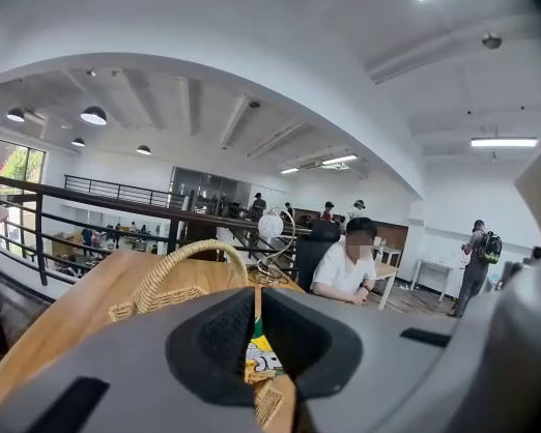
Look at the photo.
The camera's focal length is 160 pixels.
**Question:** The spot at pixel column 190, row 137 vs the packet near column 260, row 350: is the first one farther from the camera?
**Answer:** Yes.

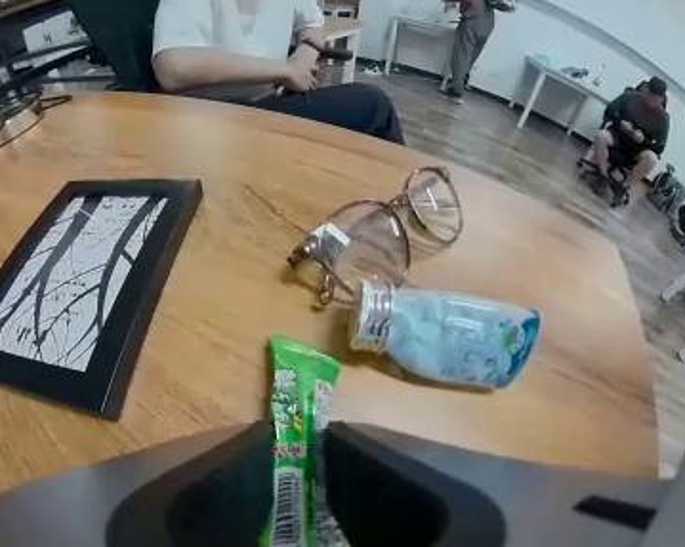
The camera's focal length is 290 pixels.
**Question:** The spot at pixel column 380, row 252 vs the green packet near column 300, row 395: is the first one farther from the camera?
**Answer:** Yes.

